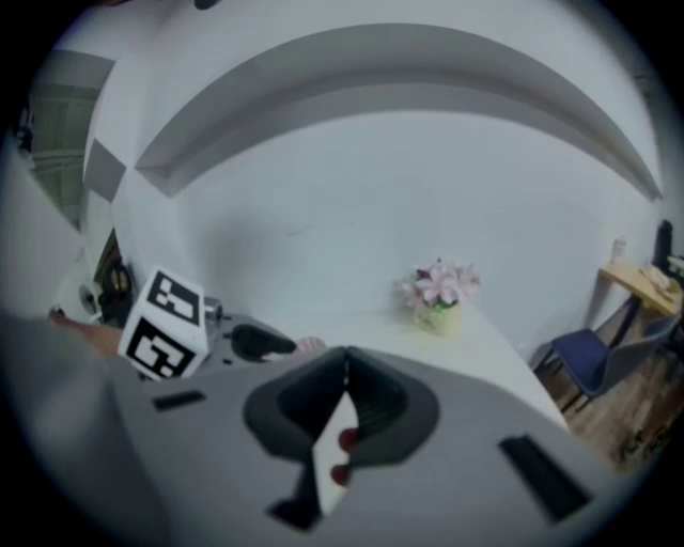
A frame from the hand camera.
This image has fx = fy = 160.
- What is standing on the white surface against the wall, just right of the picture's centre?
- It is a pot of pink flowers.
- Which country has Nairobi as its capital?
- Kenya
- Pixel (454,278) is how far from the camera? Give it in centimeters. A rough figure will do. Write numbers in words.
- Twenty-nine centimetres.
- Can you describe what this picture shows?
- A wide fisheye view from a gripper shows its dark jaws with a white, red-spotted piece between them, a cube with black-and-white markers, potted flowers by a pale wall, and a chair and wooden table to the right.
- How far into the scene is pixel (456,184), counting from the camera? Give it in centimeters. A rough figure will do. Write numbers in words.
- Thirty-seven centimetres.
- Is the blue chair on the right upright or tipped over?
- Upright
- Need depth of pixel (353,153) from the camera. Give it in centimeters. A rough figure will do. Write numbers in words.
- Thirty-eight centimetres.
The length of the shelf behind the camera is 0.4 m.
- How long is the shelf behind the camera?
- The shelf behind the camera is 0.4 m long.
